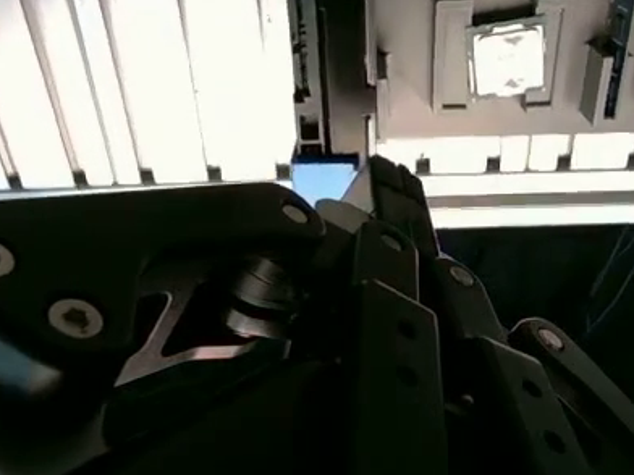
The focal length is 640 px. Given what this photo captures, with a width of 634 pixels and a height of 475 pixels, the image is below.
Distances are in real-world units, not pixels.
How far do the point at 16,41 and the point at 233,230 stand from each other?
29.2cm

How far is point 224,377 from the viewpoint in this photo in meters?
0.091

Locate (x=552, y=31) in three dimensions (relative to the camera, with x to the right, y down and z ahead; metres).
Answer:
(0.113, -0.099, 0.303)

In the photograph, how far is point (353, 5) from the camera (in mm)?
169

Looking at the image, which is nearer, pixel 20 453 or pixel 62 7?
pixel 20 453

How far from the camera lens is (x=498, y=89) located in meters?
0.316

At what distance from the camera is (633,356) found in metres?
1.515

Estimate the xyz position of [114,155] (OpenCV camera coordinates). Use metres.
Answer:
(-0.116, -0.047, 0.370)

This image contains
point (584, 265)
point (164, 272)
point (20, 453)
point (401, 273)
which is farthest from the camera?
point (584, 265)

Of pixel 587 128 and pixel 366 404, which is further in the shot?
pixel 587 128

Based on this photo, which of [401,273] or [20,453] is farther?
[401,273]

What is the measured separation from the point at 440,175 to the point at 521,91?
0.231 ft

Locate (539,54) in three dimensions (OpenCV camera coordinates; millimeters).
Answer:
(108, -89, 307)

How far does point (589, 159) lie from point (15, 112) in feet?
1.055

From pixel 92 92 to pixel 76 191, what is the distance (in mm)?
65

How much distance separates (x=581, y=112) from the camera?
1.065 ft

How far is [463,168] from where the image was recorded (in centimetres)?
36.3

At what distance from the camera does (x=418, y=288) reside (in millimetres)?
116

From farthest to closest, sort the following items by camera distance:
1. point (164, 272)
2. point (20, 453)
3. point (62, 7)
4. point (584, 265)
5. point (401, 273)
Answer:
1. point (584, 265)
2. point (62, 7)
3. point (401, 273)
4. point (164, 272)
5. point (20, 453)

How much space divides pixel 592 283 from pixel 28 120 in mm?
1315

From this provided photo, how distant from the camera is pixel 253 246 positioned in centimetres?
10.5

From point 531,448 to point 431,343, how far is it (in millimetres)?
21

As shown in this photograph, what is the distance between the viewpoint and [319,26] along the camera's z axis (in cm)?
17.3
